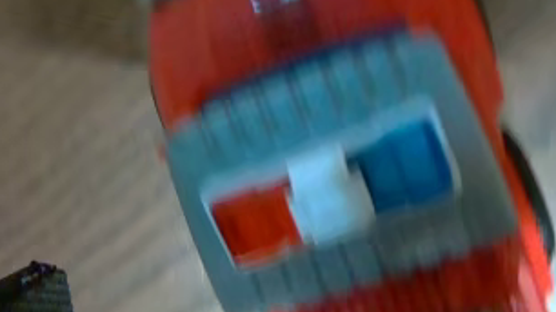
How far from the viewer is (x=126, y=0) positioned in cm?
13.5

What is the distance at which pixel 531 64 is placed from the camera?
130 millimetres

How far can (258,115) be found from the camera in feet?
0.24

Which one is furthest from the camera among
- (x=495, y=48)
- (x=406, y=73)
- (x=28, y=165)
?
(x=28, y=165)

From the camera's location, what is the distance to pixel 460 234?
7.2 centimetres

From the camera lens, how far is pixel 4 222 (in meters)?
0.16

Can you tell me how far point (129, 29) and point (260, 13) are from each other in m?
0.06

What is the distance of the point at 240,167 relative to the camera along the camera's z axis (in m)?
0.07

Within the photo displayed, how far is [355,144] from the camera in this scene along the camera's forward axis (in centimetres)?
6.8

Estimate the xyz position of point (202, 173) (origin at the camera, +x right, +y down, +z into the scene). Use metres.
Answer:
(-0.009, 0.002, 0.074)

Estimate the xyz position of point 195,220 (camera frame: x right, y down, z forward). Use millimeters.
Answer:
(-10, 8, 75)

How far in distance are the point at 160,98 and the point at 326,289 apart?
1.61 inches

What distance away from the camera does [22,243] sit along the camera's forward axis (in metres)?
0.16

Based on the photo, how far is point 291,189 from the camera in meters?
0.07

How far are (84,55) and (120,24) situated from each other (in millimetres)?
12

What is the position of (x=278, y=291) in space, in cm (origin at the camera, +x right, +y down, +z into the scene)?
(0.0, 1.7, 7.7)

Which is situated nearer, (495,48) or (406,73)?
(406,73)

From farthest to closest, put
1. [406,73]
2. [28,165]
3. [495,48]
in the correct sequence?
[28,165]
[495,48]
[406,73]

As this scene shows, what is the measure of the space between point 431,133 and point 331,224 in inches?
0.63

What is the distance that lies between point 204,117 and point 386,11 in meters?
0.03

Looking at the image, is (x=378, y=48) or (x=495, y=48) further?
(x=495, y=48)
